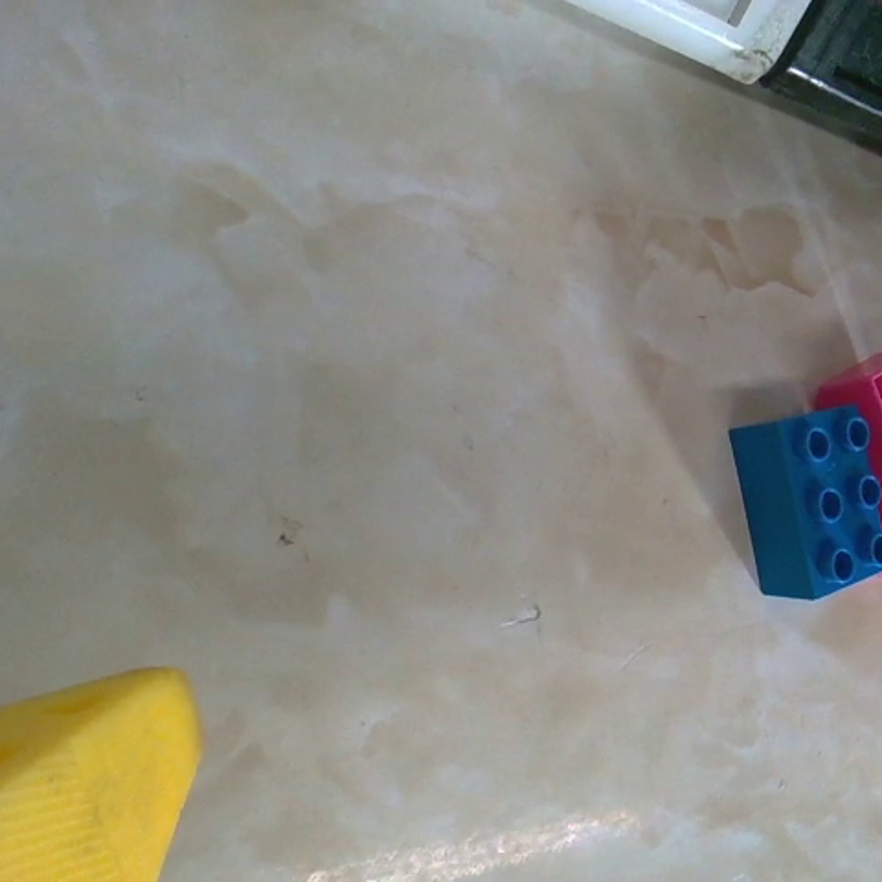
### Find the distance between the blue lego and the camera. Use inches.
Depth: 7 inches.

